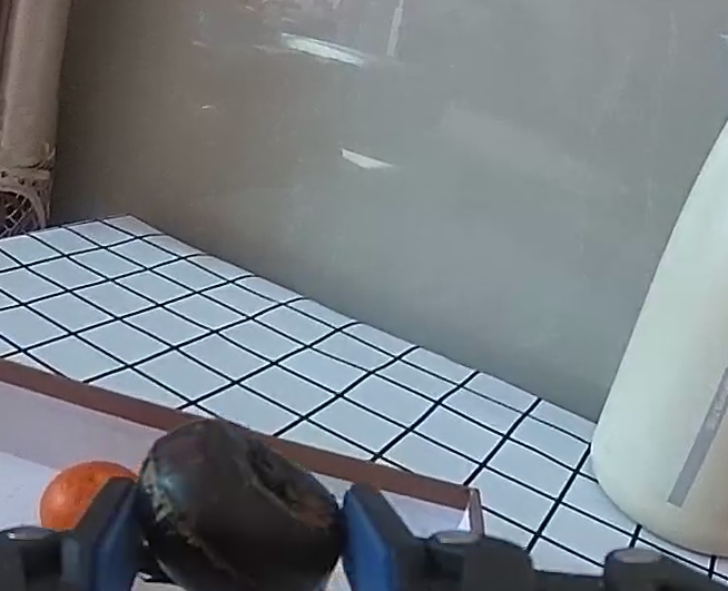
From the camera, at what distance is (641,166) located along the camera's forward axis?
525 mm

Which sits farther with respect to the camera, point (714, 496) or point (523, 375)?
point (523, 375)

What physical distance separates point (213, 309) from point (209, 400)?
0.12 m

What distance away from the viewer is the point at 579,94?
535 mm

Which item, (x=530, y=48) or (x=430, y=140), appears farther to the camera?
(x=430, y=140)

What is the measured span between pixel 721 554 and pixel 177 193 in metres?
0.51

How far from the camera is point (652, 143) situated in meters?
0.52

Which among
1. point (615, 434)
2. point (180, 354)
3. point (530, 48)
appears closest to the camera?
point (615, 434)

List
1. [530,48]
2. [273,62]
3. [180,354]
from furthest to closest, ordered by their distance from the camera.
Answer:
[273,62]
[530,48]
[180,354]

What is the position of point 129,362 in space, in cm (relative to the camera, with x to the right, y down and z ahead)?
(-13.4, 3.9, 46.4)

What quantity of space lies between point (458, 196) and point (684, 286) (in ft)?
0.70

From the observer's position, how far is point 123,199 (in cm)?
72.9

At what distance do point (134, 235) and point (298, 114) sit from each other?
0.17 metres

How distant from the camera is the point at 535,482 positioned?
0.45 m

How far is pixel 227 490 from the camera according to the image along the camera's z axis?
0.13 meters

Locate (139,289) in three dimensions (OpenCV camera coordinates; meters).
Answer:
(-0.156, -0.004, 0.564)

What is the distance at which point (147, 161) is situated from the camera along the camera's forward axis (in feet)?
2.33

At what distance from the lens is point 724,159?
0.40 metres

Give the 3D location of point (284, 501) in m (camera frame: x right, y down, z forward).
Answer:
(-0.013, 0.034, 0.133)

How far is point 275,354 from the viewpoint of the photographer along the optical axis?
52.1 cm

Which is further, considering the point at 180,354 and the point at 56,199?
the point at 56,199

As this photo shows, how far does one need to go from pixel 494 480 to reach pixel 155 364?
0.667 feet

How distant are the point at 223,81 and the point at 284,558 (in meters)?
0.58
